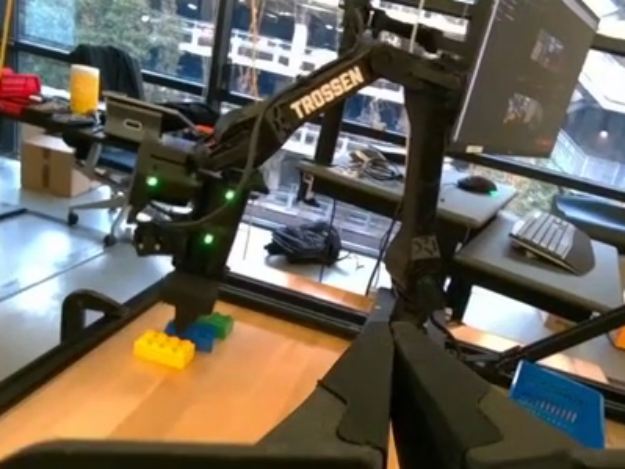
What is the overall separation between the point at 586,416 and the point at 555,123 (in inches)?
35.34

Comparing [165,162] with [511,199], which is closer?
[165,162]

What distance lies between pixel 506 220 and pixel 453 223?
0.32 m

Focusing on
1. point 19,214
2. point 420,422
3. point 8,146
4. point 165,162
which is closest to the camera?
point 420,422

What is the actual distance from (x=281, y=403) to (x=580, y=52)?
45.55 inches

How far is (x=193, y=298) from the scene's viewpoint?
2.029 ft

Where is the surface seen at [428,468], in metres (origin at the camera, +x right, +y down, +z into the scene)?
(0.017, 0.034, 0.071)

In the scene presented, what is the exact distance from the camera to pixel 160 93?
3.73 meters

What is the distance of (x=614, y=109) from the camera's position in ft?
10.30

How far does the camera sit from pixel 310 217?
343.2 centimetres

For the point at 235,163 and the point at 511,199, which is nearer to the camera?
the point at 235,163

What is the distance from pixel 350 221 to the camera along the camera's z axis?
333.7 centimetres

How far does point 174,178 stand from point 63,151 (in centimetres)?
312.6

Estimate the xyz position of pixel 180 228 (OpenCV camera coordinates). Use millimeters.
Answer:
(-152, -7, 600)

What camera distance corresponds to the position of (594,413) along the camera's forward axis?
0.60 meters

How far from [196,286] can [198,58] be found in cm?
331.7

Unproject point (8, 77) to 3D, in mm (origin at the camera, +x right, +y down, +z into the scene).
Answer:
(-1267, -653, 2211)

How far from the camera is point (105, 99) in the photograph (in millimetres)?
2071

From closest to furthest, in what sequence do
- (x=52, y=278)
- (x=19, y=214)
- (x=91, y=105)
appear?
(x=91, y=105) → (x=52, y=278) → (x=19, y=214)

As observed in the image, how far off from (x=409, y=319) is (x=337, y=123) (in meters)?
0.68

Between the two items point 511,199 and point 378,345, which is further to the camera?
point 511,199

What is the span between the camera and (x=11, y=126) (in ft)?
12.41

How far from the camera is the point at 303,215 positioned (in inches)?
136.04
